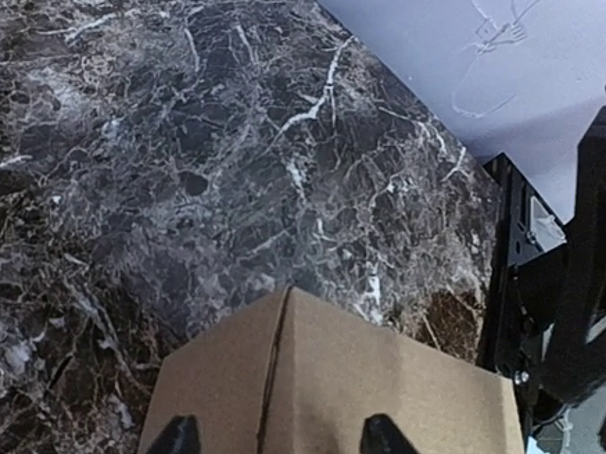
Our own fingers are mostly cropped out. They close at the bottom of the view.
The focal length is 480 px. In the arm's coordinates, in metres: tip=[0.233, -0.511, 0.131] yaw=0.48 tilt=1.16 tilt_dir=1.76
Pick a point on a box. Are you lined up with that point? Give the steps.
Box: pixel (280, 383)
Going straight down, the gripper lands at: (247, 444)
Gap right in the picture ≈ 0.007 m
Gap up in the picture ≈ 0.016 m
Picture right, in the arm's axes = (cos(yaw), sin(yaw)) = (cos(0.48), sin(0.48)) = (0.887, 0.462)
Picture up, in the arm's axes = (-sin(yaw), cos(yaw)) = (-0.462, 0.887)
Move = gap right × picture right + gap up × picture up = 0.007 × (0.887, 0.462) + 0.016 × (-0.462, 0.887) = (-0.001, 0.017) m
New position = tip + move = (0.233, -0.511) + (-0.001, 0.017) = (0.232, -0.494) m
Length of the move = √((-0.001)² + 0.017²) = 0.017 m
Lined up (within 0.02 m)? 0.017 < 0.02, so yes
